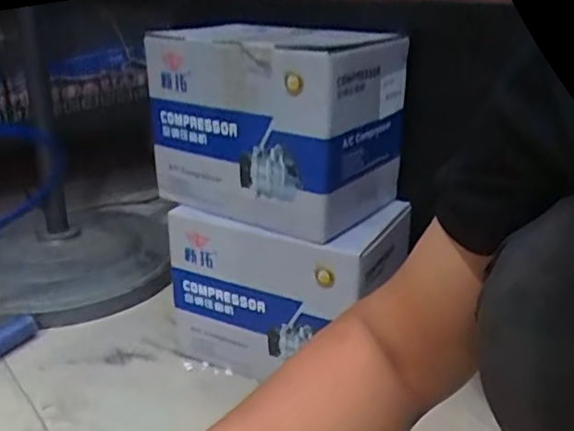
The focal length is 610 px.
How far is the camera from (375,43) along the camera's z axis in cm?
71.1

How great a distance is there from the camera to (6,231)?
1107 millimetres

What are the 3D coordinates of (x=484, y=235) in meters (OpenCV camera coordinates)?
(0.100, 0.010, 0.308)

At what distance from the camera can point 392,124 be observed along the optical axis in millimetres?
778

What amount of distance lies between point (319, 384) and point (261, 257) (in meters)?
0.385

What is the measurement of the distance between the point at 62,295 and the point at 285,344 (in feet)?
1.339

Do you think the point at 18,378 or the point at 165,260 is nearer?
the point at 18,378

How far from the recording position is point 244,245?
2.492ft

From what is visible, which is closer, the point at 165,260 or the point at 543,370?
the point at 543,370

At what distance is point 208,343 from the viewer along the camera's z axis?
841mm

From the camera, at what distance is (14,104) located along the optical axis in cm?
114.6

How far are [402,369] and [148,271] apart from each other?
2.541ft

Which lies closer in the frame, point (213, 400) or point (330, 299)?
point (330, 299)

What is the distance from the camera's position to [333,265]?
0.721 metres

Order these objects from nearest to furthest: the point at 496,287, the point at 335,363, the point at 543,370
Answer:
1. the point at 543,370
2. the point at 496,287
3. the point at 335,363

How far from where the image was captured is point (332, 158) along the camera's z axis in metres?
0.680

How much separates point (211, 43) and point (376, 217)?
1.022 feet

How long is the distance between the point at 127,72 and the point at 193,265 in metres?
0.698

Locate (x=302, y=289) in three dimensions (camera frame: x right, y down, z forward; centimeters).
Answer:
(1.9, 9.0, 75.0)

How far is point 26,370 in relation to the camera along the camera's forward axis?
827 mm

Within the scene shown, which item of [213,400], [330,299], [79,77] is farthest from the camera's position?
[79,77]

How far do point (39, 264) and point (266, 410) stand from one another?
78.6 cm

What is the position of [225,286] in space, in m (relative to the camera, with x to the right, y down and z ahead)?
(-0.081, 0.092, 0.798)
